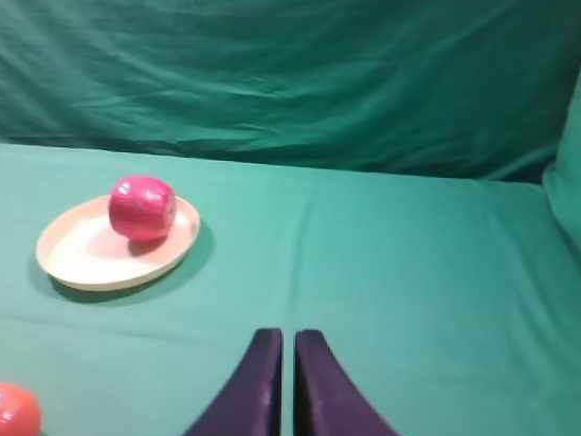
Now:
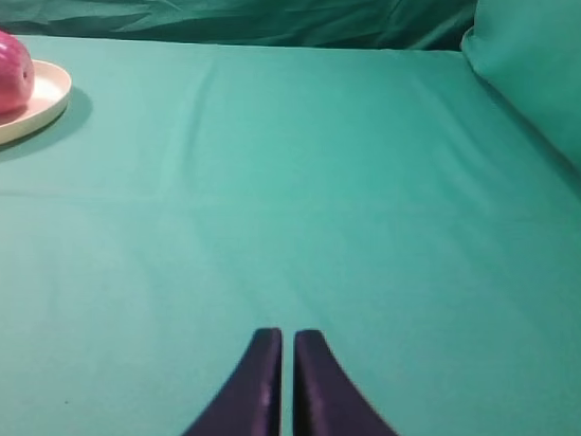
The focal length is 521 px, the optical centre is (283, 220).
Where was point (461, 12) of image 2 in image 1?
[545, 147]
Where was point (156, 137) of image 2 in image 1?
[268, 276]
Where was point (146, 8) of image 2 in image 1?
[258, 134]
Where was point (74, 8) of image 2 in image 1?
[198, 132]
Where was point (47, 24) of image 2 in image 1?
[174, 143]
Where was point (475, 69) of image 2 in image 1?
[553, 211]
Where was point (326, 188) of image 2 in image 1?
[411, 345]
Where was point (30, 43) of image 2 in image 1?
[162, 165]
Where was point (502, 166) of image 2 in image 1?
[571, 331]
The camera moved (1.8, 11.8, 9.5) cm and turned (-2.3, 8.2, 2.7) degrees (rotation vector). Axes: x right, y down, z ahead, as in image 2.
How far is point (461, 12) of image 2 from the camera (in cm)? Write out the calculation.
Same point in image 1: (545, 147)
Lens distortion: small
With the camera's turn undone = (545, 147) rotated by (2.3, -8.2, -2.7) degrees = (455, 120)
Disparity in y = 120 - 12 = 108 px
Pixels from centre = 120 - 220 = -100 px
Depth = (focal length × move down - pixels from centre × move ahead) / disparity = (521 × 11.8 - (-100) × 9.5) / 108 = (6147.8 - (-950)) / 108 = 7097.8 / 108 = 65.7 cm
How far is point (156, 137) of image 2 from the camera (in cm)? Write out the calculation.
Same point in image 1: (268, 276)
Lens distortion: small
With the camera's turn undone = (268, 276) rotated by (2.3, -8.2, -2.7) degrees = (195, 258)
Disparity in y = 258 - 137 = 121 px
Pixels from centre = 258 - 220 = 38 px
Depth = (focal length × move down - pixels from centre × move ahead) / disparity = (521 × 11.8 - 38 × 9.5) / 121 = (6147.8 - 361) / 121 = 5786.8 / 121 = 47.8 cm
